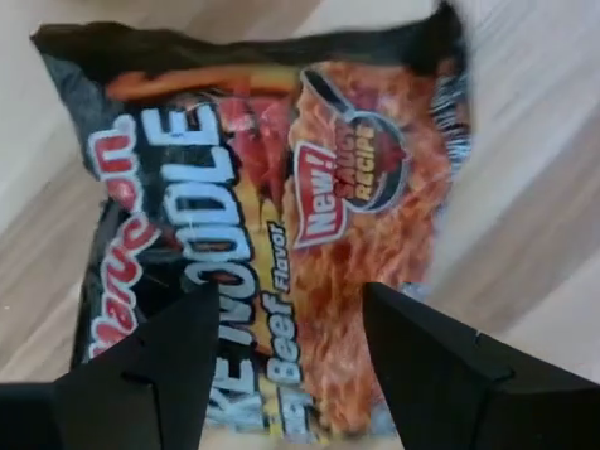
In this image, how far are the gripper's fingertips from the packet at pixel (276, 151), in metres? Leave out the unit.

0.040

